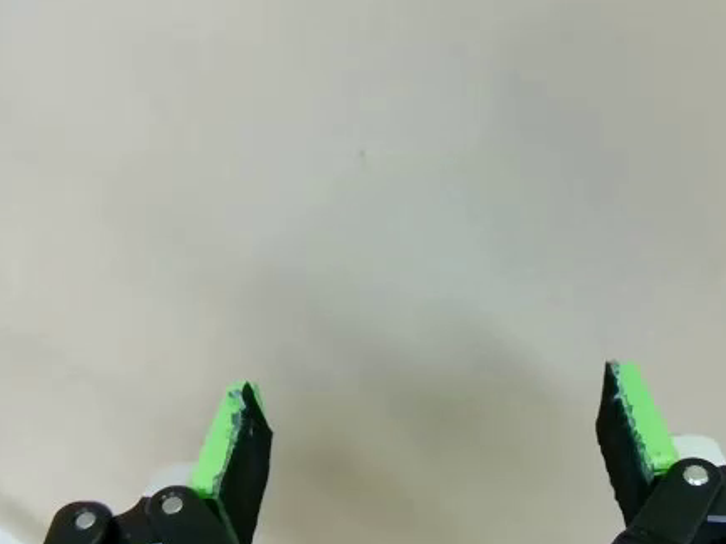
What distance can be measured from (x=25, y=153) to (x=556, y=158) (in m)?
0.237

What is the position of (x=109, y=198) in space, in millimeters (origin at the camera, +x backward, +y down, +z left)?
(-243, -30, 108)

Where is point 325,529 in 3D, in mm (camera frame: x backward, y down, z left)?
(-240, 108, 17)

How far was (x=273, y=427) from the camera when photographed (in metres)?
0.241

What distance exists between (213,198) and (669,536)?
0.211 meters

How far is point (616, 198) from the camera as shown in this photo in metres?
0.255

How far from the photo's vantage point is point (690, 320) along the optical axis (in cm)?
25.4

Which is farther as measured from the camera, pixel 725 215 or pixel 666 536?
pixel 725 215

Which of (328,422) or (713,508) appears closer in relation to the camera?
(713,508)

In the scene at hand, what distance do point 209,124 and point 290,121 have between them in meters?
0.034

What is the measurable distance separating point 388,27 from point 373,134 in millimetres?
50

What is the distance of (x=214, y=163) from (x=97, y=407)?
0.375 feet

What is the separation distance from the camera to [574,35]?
10.15 inches

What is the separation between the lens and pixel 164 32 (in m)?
0.249

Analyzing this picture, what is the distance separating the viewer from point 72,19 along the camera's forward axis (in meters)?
0.247

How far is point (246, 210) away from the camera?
0.246 meters

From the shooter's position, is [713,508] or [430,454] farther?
[430,454]

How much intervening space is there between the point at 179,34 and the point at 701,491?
0.841 ft

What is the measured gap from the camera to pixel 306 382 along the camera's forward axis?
243 millimetres

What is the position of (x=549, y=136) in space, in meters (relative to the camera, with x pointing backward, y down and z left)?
(-0.254, -0.059, -0.081)

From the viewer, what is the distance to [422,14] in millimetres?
255
